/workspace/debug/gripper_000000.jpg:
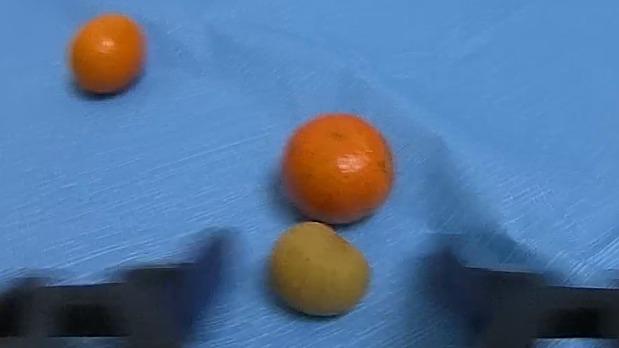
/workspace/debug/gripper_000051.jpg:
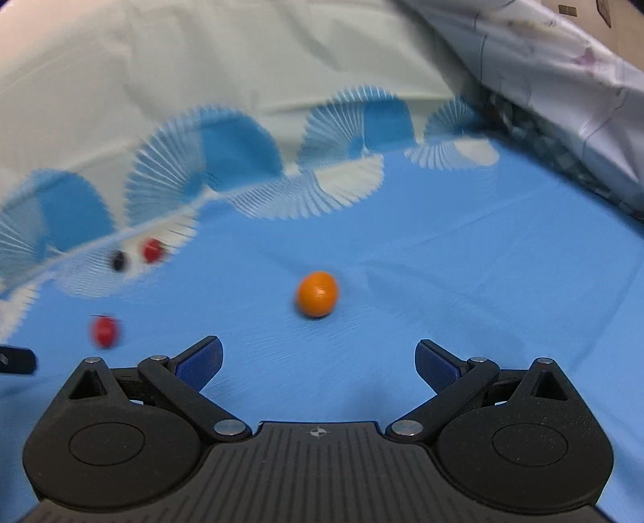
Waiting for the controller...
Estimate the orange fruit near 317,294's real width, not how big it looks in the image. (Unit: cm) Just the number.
3.5

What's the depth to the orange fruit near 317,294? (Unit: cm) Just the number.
24.7

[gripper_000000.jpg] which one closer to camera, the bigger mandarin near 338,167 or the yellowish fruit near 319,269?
yellowish fruit

